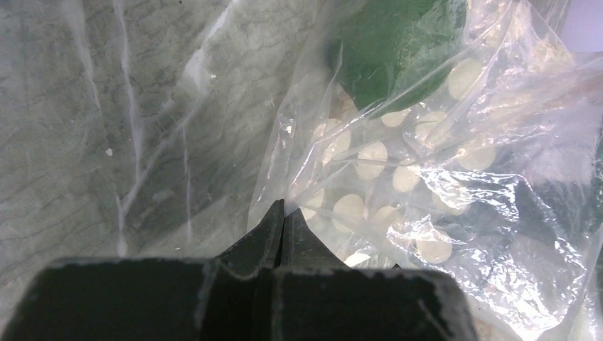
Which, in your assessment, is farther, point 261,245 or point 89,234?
point 89,234

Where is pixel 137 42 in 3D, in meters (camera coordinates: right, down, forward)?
(-0.060, -0.048, 0.111)

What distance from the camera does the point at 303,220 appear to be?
11.5cm

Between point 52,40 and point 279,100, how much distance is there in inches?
3.77

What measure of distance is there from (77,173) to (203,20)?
0.076m

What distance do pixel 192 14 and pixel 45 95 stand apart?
59mm

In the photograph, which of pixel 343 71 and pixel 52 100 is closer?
pixel 52 100

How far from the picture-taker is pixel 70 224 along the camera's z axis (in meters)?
0.115

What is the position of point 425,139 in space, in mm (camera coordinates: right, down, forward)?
(61, -16, 151)

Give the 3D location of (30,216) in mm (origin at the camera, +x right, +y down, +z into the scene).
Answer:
(-94, 15, 106)

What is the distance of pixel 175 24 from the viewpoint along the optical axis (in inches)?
4.64

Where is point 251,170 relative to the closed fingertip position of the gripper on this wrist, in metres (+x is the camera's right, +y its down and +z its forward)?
(-0.021, -0.018, 0.017)

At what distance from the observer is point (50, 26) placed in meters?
0.094

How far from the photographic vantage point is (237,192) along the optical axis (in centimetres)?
16.5

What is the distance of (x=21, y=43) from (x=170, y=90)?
0.149ft

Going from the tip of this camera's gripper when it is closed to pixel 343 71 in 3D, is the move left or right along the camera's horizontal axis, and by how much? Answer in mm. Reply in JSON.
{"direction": "right", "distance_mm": 24}

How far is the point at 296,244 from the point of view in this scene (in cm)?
9.0

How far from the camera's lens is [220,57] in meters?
0.135

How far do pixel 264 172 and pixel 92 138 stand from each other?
3.29 inches

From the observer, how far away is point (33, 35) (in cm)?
9.2

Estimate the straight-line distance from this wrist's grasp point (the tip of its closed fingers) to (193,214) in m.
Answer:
0.047

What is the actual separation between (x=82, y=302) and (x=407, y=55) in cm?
13.1

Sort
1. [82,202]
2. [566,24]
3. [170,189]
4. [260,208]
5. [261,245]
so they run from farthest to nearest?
1. [566,24]
2. [260,208]
3. [170,189]
4. [82,202]
5. [261,245]

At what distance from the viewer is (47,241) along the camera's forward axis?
11.2 centimetres

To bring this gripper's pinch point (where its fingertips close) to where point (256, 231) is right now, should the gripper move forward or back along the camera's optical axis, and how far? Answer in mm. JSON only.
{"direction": "back", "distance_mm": 46}

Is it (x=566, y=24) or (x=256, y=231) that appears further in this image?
(x=566, y=24)

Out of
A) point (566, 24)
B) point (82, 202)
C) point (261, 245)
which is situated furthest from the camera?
point (566, 24)
